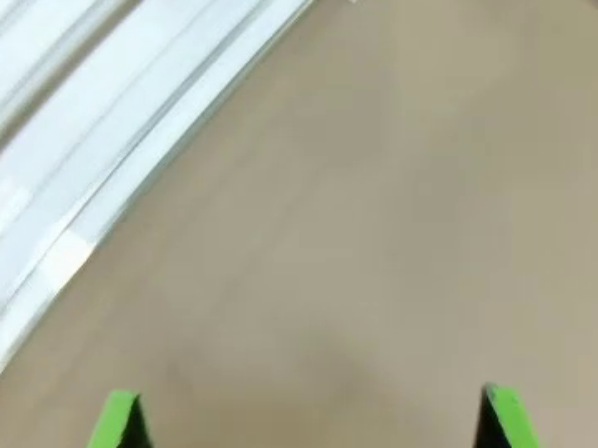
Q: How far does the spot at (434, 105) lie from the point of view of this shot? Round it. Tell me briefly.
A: Roughly 30 cm from the viewpoint.
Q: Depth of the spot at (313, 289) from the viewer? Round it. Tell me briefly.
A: It's about 28 cm away.
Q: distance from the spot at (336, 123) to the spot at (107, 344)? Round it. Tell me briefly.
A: I get 15 cm.
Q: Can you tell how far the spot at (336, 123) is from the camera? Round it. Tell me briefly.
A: The camera is 29 cm from the spot at (336, 123).
